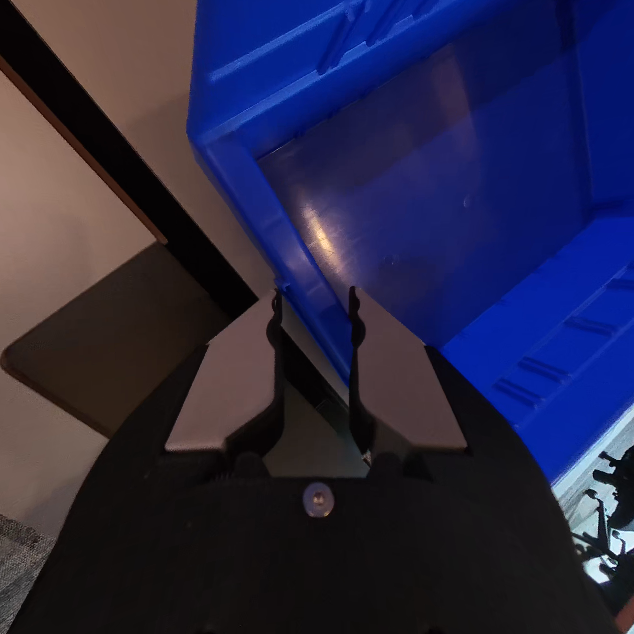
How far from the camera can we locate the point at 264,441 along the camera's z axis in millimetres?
72

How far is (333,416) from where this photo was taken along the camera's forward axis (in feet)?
0.68

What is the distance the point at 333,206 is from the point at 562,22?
218 mm

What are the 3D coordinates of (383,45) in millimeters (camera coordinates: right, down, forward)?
(29, -120, 117)

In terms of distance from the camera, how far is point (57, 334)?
133 mm

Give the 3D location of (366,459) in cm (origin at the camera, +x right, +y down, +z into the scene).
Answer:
(4.2, 12.0, 22.4)

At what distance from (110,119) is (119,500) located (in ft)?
0.50

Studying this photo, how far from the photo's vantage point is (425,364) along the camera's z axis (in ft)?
0.28

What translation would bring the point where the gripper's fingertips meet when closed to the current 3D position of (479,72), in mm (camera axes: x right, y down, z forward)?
(108, -147, 24)

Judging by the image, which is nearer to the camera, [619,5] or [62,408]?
[62,408]

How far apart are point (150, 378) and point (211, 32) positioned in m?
0.15

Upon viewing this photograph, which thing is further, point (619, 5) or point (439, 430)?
point (619, 5)

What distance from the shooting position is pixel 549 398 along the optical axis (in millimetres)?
160

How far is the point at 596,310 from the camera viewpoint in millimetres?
188

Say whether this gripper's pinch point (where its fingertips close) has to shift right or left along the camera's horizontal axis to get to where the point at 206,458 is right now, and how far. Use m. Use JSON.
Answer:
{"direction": "left", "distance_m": 0.025}

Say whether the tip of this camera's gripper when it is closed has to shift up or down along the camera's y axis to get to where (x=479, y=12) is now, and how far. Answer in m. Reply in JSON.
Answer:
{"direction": "up", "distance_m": 0.155}

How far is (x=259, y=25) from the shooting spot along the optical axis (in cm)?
7.1

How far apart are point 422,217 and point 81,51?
0.636 ft

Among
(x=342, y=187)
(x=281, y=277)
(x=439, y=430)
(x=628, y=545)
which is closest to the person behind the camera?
(x=439, y=430)

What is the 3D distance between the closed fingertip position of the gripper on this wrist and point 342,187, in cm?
6.7

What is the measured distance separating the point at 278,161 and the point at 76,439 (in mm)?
189

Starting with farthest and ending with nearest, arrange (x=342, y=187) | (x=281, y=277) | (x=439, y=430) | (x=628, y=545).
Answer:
(x=628, y=545), (x=342, y=187), (x=281, y=277), (x=439, y=430)

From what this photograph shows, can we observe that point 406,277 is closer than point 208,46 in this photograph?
No

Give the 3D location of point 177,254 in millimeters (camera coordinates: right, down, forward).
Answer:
(-75, -33, 143)

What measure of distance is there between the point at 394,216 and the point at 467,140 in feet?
0.25

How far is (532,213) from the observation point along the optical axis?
222 mm

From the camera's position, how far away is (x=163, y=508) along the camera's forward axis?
4.9 centimetres
